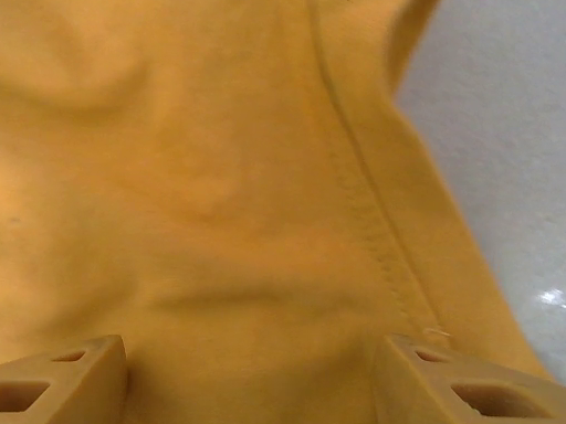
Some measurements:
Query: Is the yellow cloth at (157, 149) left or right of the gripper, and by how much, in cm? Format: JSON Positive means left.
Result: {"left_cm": 2.3}
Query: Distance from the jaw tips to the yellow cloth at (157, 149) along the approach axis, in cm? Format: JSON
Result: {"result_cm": 3.0}
